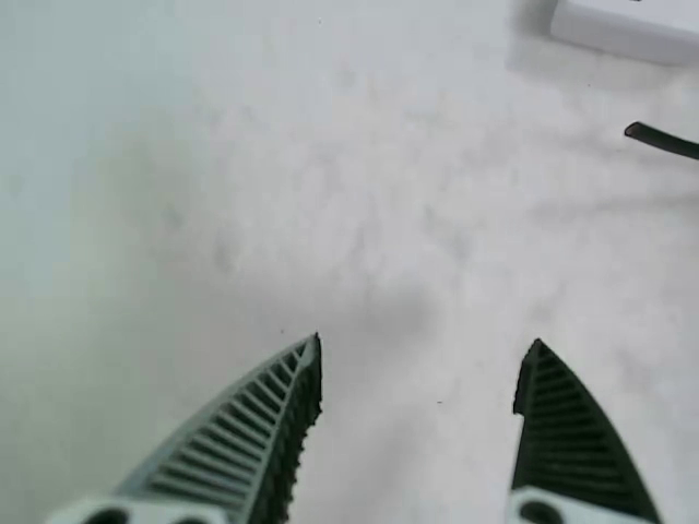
Depth comparison of the surface at (436, 110) and the surface at (135, 30): the farther is the surface at (135, 30).
The surface at (226, 242) has a depth from the camera of 18 cm.
From the surface at (448, 390) to the surface at (135, 30) it is 19 cm.
Between the surface at (131, 106) and the surface at (460, 152), the nearer to the camera turns out to be the surface at (460, 152).
The surface at (448, 390) lies at roughly 16 cm from the camera.
The distance between the lens and the surface at (293, 217) is 18 cm.
